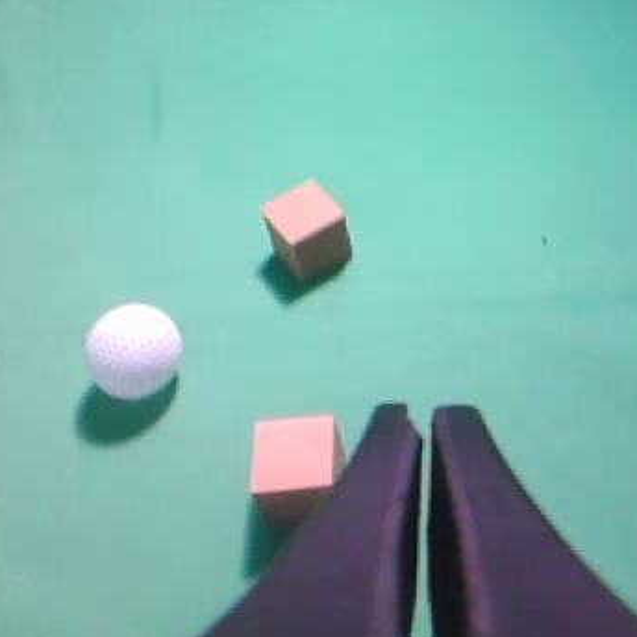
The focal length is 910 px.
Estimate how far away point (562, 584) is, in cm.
7.6
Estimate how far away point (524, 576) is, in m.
0.08
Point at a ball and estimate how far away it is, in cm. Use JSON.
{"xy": [132, 343], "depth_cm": 37.9}
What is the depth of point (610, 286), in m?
0.42
